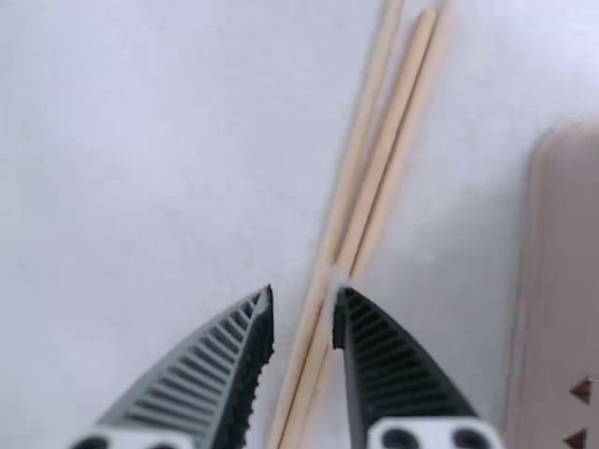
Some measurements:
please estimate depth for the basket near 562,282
13.6 cm
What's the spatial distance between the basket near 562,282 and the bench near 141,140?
15.3 cm
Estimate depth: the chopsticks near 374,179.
15.5 cm
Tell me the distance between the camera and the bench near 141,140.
15.8 cm
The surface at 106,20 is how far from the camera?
15.5 cm
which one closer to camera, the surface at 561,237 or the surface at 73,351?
the surface at 561,237
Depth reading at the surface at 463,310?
15.6 cm
